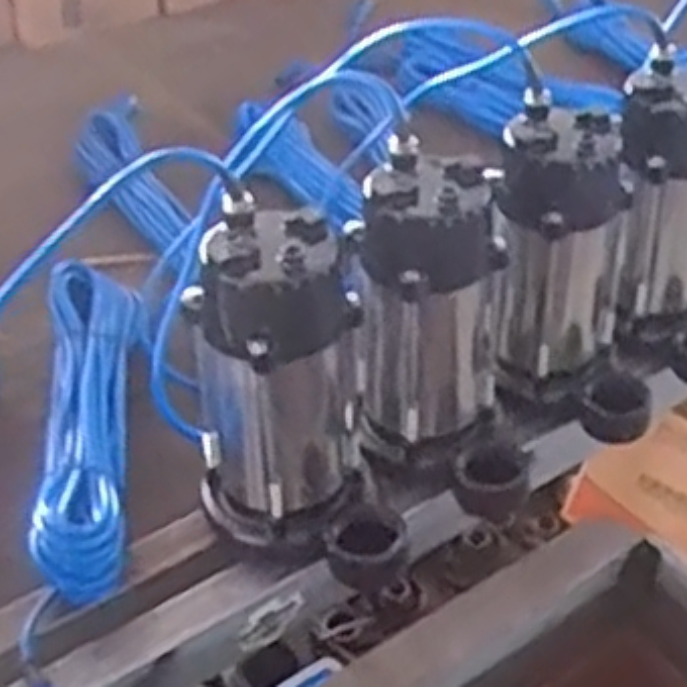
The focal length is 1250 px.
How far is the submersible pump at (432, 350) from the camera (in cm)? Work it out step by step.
Endpoints: (416, 136), (452, 487)
Actual span ≈ 25.5 cm
Span in the image = √((452 - 416)² + (487 - 136)²) = 353 px
Depth = focal length × actual span / span in the image = 1250 × 25.5 / 353 = 90.3 cm
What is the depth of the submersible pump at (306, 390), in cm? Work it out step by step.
Endpoints: (238, 195), (313, 559)
Actual span ≈ 25.0 cm
Span in the image = √((313 - 238)² + (559 - 195)²) = 372 px
Depth = focal length × actual span / span in the image = 1250 × 25.0 / 372 = 84.0 cm
